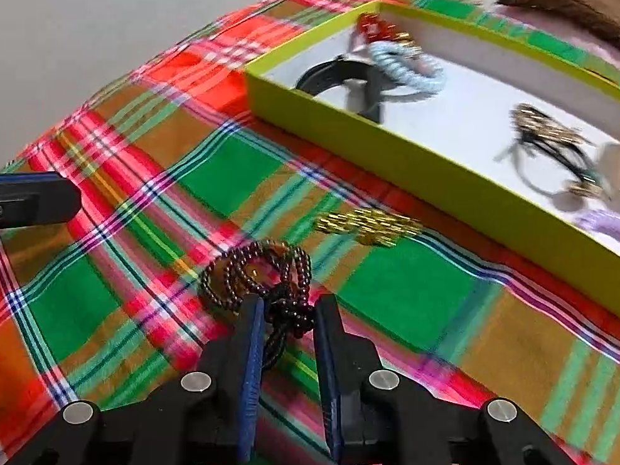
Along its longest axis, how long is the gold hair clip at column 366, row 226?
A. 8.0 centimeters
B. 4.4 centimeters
B
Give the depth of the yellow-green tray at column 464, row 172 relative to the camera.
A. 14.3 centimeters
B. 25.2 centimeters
A
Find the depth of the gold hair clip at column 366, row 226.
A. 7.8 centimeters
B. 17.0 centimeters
B
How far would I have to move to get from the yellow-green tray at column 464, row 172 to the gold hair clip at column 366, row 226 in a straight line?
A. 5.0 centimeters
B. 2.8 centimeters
A
